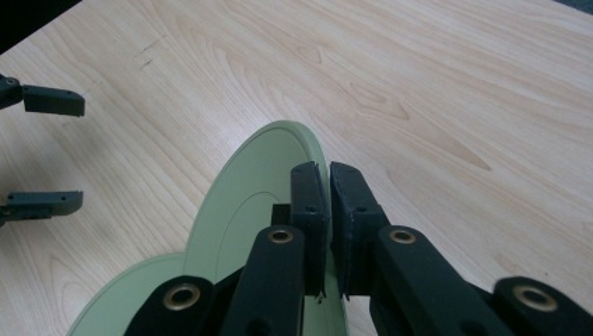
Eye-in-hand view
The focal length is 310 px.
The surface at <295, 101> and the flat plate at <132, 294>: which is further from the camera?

The surface at <295, 101>

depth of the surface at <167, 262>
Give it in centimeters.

22.4 centimeters

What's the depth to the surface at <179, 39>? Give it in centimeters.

33.1 centimeters

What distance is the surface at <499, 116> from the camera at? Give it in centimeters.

24.2 centimeters

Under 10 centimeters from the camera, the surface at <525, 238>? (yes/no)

No

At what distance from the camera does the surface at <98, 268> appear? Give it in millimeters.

236 millimeters

